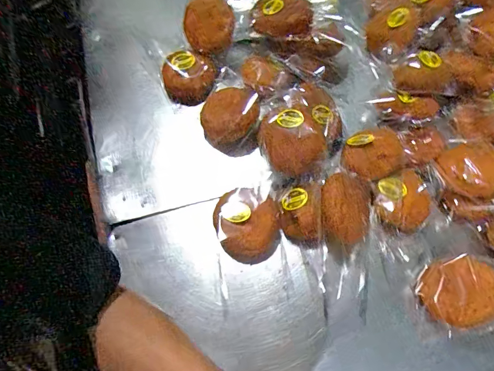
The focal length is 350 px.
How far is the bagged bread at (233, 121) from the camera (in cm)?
57.4
